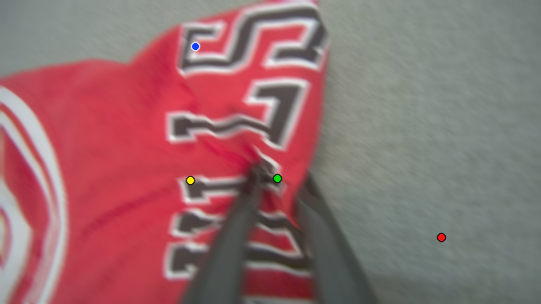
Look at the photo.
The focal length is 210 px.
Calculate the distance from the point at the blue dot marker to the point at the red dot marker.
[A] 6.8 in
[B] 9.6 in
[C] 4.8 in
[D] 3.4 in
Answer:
C
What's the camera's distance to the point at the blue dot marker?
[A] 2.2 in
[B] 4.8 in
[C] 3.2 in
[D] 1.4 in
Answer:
C
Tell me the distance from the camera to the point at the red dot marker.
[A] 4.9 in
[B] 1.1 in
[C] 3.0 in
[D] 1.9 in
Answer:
C
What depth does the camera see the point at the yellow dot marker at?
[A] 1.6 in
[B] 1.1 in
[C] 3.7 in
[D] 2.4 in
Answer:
C
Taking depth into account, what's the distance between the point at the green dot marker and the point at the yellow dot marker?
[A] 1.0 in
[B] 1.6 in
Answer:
B
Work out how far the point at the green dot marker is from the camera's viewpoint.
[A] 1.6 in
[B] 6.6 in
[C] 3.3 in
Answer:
C
